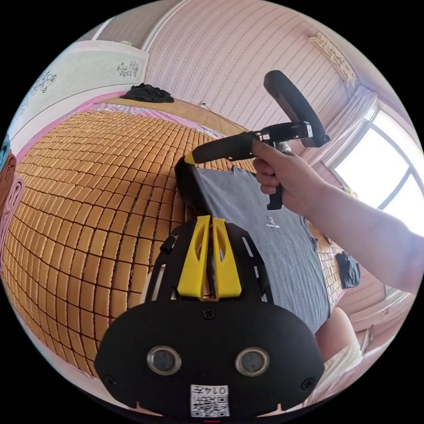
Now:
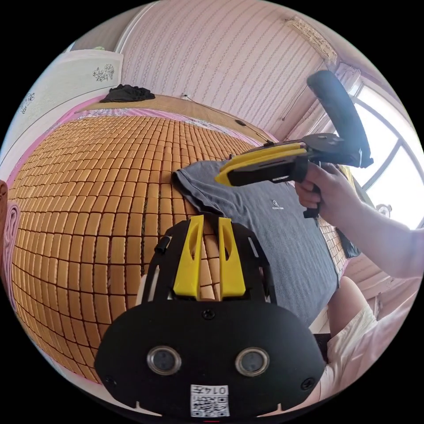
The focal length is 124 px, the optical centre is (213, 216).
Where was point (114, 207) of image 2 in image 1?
[105, 202]
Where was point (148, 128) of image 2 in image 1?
[158, 131]
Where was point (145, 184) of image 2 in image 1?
[139, 185]
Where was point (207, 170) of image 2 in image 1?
[205, 180]
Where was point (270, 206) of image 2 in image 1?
[264, 222]
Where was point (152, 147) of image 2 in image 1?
[155, 150]
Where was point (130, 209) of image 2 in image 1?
[118, 206]
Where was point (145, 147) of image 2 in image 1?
[149, 149]
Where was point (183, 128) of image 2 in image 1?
[192, 135]
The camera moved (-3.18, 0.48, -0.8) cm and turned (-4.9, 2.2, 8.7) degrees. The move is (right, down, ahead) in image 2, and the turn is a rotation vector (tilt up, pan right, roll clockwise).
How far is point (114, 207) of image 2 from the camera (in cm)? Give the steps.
Same point in image 1: (105, 202)
Lens distortion: too large to triangulate
Depth ≈ 15.5 cm
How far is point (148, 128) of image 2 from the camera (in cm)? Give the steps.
Same point in image 1: (158, 131)
Lens distortion: too large to triangulate
Depth ≈ 33.2 cm
